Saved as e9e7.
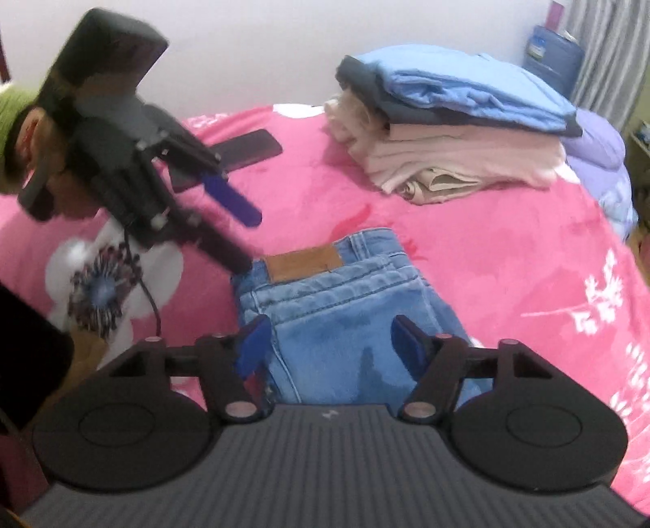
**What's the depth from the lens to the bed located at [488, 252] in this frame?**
About 33.8 cm

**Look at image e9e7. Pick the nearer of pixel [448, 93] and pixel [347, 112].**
Pixel [448, 93]

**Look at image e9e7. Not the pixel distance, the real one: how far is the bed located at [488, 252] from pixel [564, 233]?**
About 15.8 cm

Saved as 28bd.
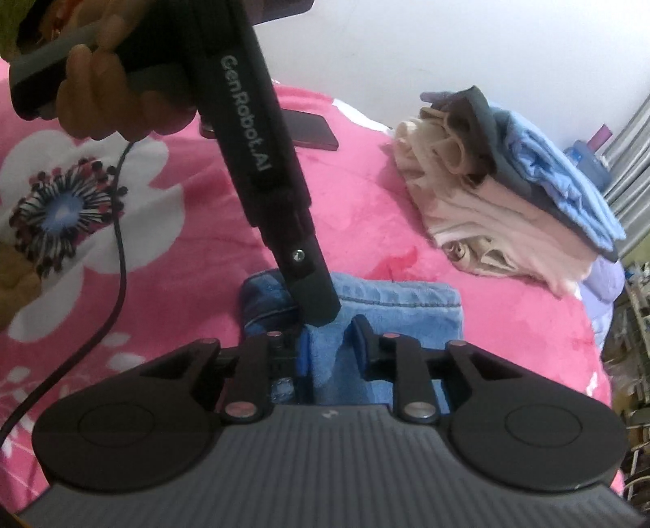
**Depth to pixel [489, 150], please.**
About 22.4 cm

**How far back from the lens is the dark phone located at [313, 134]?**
About 35.3 cm

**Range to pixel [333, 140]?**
About 36.3 cm

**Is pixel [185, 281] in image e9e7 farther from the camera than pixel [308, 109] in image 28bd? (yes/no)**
No

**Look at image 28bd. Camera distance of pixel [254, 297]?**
About 18.0 cm

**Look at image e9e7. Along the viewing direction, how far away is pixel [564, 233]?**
About 35.5 cm

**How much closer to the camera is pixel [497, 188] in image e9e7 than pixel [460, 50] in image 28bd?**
43.8 cm

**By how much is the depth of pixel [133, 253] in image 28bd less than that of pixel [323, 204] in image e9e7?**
17.8 cm

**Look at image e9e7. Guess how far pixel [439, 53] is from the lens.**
About 32.3 cm

